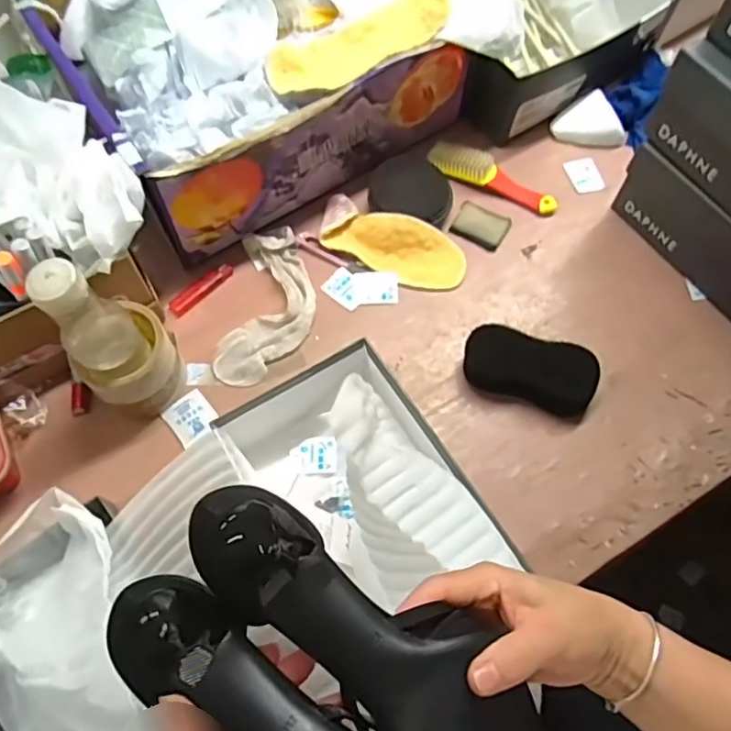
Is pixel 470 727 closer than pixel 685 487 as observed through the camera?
Yes

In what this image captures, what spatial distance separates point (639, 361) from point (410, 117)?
36.8 centimetres

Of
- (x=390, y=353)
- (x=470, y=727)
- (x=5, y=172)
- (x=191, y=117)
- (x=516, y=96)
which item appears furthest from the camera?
(x=516, y=96)

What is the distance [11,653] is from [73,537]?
0.348 ft

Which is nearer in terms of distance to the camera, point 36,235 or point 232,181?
point 36,235

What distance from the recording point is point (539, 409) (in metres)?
0.61

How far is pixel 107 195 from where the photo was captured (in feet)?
1.75

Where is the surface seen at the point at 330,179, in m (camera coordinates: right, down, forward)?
(-0.041, -0.212, 0.704)

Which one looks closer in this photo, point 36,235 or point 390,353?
point 36,235

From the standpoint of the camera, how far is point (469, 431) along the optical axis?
1.981 feet

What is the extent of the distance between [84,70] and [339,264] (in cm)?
35.5

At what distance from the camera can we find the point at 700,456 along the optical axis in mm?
586

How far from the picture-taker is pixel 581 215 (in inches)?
28.10

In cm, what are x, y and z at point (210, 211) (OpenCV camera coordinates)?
(-16.0, -15.8, 62.6)

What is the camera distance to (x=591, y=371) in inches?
23.48

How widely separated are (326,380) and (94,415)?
0.797 ft

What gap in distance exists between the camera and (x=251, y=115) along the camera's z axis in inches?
23.35

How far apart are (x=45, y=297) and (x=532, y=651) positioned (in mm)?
407

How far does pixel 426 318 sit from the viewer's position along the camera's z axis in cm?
65.7

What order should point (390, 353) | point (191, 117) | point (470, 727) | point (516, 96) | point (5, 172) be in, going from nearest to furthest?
1. point (470, 727)
2. point (5, 172)
3. point (191, 117)
4. point (390, 353)
5. point (516, 96)

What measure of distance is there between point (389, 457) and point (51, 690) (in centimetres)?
31.2

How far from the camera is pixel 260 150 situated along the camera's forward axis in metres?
0.59

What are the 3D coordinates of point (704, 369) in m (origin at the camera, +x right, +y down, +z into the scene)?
(0.340, 0.004, 0.627)
